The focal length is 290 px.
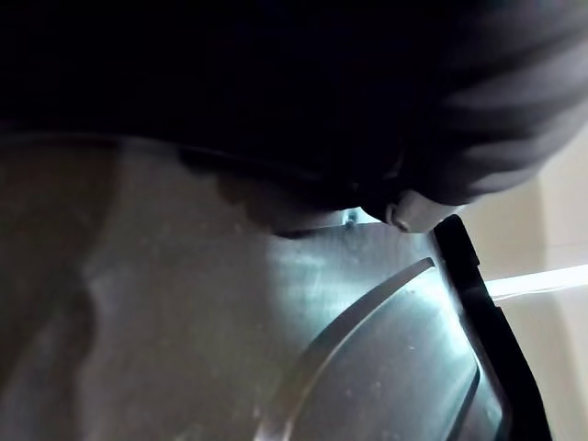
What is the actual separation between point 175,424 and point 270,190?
0.09m

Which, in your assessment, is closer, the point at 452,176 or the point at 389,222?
the point at 452,176

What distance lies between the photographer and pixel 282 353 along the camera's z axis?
4.97 inches

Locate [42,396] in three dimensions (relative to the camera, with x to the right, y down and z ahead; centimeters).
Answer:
(-8.8, 5.5, 9.9)

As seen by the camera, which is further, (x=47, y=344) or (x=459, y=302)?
(x=459, y=302)

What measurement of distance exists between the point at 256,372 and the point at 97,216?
0.08m

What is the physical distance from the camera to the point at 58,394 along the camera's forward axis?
102mm

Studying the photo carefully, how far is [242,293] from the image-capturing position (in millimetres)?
119

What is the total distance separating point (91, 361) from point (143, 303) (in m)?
0.02

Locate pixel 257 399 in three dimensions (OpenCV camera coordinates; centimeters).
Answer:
(-1.6, 6.2, 11.1)

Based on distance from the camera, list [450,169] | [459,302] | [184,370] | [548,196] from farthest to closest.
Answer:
[548,196], [459,302], [184,370], [450,169]

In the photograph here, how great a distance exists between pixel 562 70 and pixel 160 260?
116 millimetres

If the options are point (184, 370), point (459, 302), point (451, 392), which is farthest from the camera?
point (459, 302)

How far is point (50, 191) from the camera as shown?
0.268 ft

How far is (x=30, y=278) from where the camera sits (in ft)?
0.25

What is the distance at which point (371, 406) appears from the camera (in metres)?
0.14

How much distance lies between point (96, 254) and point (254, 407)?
77 mm

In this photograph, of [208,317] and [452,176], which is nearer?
[452,176]

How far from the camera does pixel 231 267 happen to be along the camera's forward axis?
0.12 m

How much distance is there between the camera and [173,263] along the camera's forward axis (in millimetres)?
103

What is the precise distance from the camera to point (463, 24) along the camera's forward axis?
0.200ft

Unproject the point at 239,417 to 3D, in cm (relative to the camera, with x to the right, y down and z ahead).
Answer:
(-2.2, 6.5, 10.4)

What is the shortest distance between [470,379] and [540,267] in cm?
63.0
